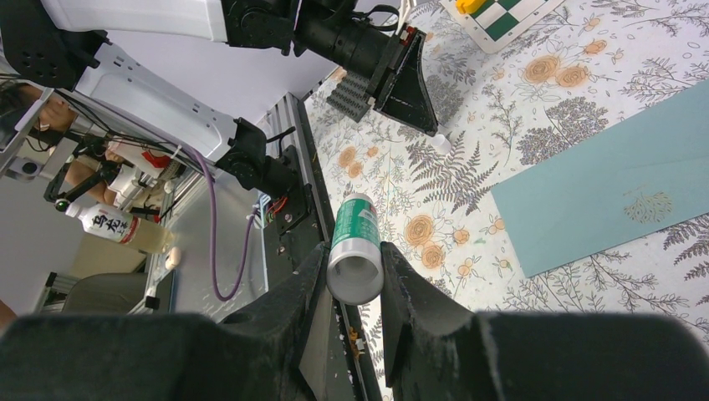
Q1. So how far away from us is pixel [294, 325] in this picture?
A1. 6.7 cm

Q2. Is pixel [676, 226] nearer than 50 cm to the camera or not?
A2. yes

Q3. How far would I have to move to get from pixel [675, 136] to pixel [628, 90] in a straight line?
A3. 6.9 cm

